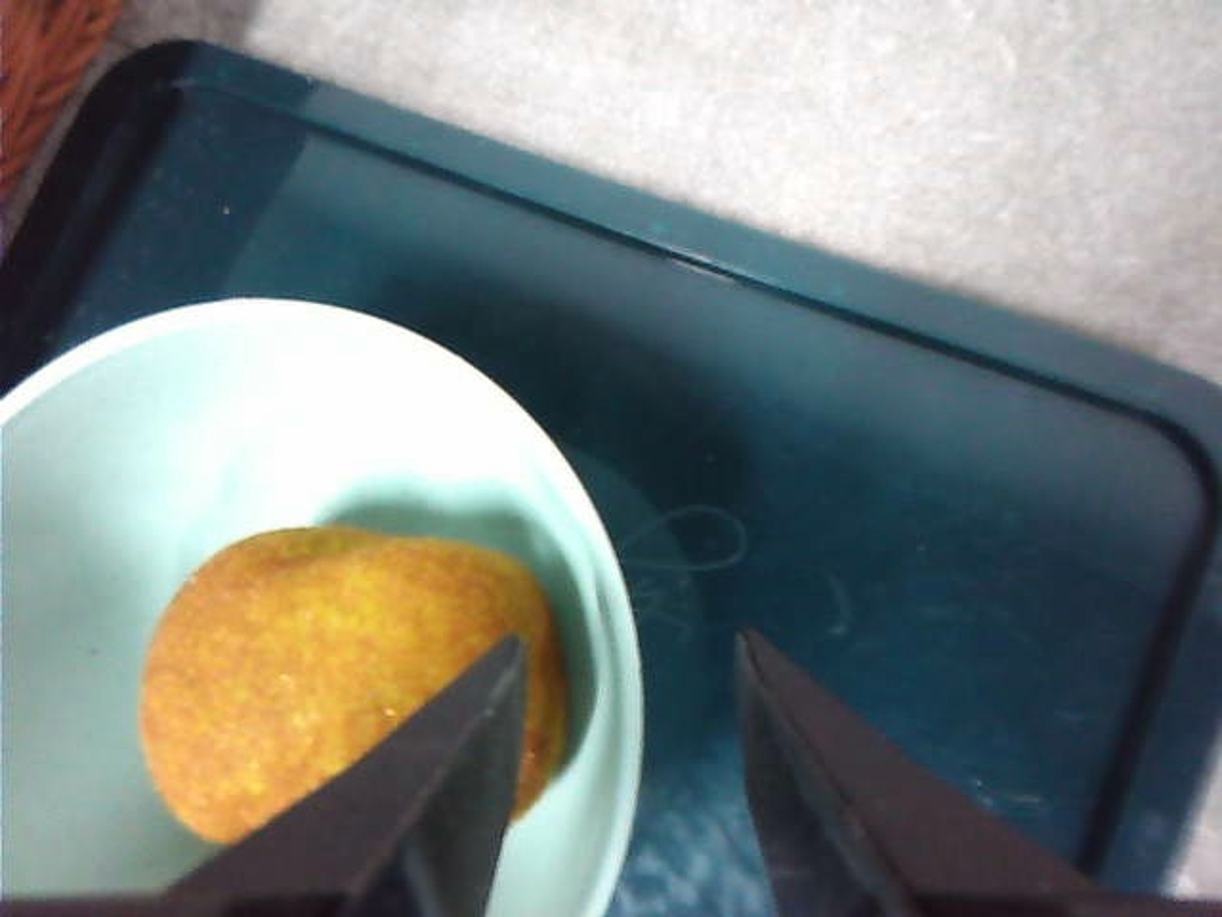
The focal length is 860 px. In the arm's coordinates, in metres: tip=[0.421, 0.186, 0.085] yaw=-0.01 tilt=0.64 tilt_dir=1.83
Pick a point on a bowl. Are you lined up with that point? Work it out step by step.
Bowl: at (197, 428)
Going straight down, the gripper lands at: (633, 663)
Error right in the picture ≈ -0.085 m
Error up in the picture ≈ 0.042 m
Picture right, in the arm's axes = (cos(yaw), sin(yaw)) = (cos(-0.01), sin(-0.01)) = (1.000, -0.010)
Picture up, in the arm's axes = (-sin(yaw), cos(yaw)) = (0.010, 1.000)
Move = error right · picture right + error up · picture up = -0.085 · (1.000, -0.010) + 0.042 · (0.010, 1.000) = (-0.085, 0.043) m
Goal = tip + move = (0.421, 0.186) + (-0.085, 0.043) = (0.336, 0.229) m
Distance to move = √((-0.085)² + 0.043²) = 0.095 m
Lined up (within 0.02 m)? 0.095 ≥ 0.02, so no
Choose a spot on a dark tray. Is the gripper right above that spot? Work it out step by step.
Dark tray: at (948, 495)
Going straight down, the gripper lands at: (633, 663)
Error right in the picture ≈ 0.053 m
Error up in the picture ≈ 0.033 m
Picture right, in the arm's axes = (cos(yaw), sin(yaw)) = (cos(-0.01), sin(-0.01)) = (1.000, -0.010)
Picture up, in the arm's axes = (-sin(yaw), cos(yaw)) = (0.010, 1.000)
Move = error right · picture right + error up · picture up = 0.053 · (1.000, -0.010) + 0.033 · (0.010, 1.000) = (0.053, 0.032) m
Goal = tip + move = (0.421, 0.186) + (0.053, 0.032) = (0.474, 0.218) m
Distance to move = √(0.053² + 0.032²) = 0.062 m
Lined up (within 0.02 m)? 0.062 ≥ 0.02, so no
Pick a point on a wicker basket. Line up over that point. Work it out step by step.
Wicker basket: at (52, 39)
Going straight down, the gripper lands at: (633, 663)
Error right in the picture ≈ -0.137 m
Error up in the picture ≈ 0.135 m
Picture right, in the arm's axes = (cos(yaw), sin(yaw)) = (cos(-0.01), sin(-0.01)) = (1.000, -0.010)
Picture up, in the arm's axes = (-sin(yaw), cos(yaw)) = (0.010, 1.000)
Move = error right · picture right + error up · picture up = -0.137 · (1.000, -0.010) + 0.135 · (0.010, 1.000) = (-0.136, 0.136) m
Goal = tip + move = (0.421, 0.186) + (-0.136, 0.136) = (0.285, 0.322) m
Distance to move = √((-0.136)² + 0.136²) = 0.192 m
Lined up before the move (within 0.02 m)? 0.192 ≥ 0.02, so no
